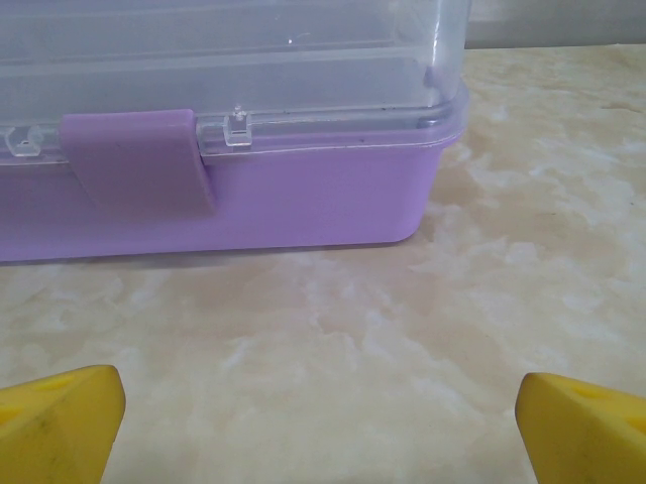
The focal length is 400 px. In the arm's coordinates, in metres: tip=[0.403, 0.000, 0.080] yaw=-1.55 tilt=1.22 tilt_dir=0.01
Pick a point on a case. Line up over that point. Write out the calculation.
Case: at (169, 125)
Going straight down, the gripper lands at: (316, 469)
Offset right in the picture ≈ -0.054 m
Offset up in the picture ≈ 0.088 m
Picture right, in the arm's axes = (cos(yaw), sin(yaw)) = (cos(-1.55), sin(-1.55)) = (0.021, -1.000)
Picture up, in the arm's axes = (-sin(yaw), cos(yaw)) = (1.000, 0.021)
Move = offset right × picture right + offset up × picture up = -0.054 × (0.021, -1.000) + 0.088 × (1.000, 0.021) = (0.087, 0.056) m
Target = tip + move = (0.403, 0.000) + (0.087, 0.056) = (0.490, 0.056) m
Distance to move = √(0.087² + 0.056²) = 0.103 m
Already lined up (within 0.02 m)? 0.103 ≥ 0.02, so no
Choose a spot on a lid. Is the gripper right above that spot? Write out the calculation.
Lid: at (263, 68)
Going straight down, the gripper lands at: (316, 469)
Offset right in the picture ≈ -0.021 m
Offset up in the picture ≈ 0.103 m
Picture right, in the arm's axes = (cos(yaw), sin(yaw)) = (cos(-1.55), sin(-1.55)) = (0.021, -1.000)
Picture up, in the arm's axes = (-sin(yaw), cos(yaw)) = (1.000, 0.021)
Move = offset right × picture right + offset up × picture up = -0.021 × (0.021, -1.000) + 0.103 × (1.000, 0.021) = (0.103, 0.023) m
Target = tip + move = (0.403, 0.000) + (0.103, 0.023) = (0.506, 0.023) m
Distance to move = √(0.103² + 0.023²) = 0.106 m
Lined up (within 0.02 m)? 0.106 ≥ 0.02, so no
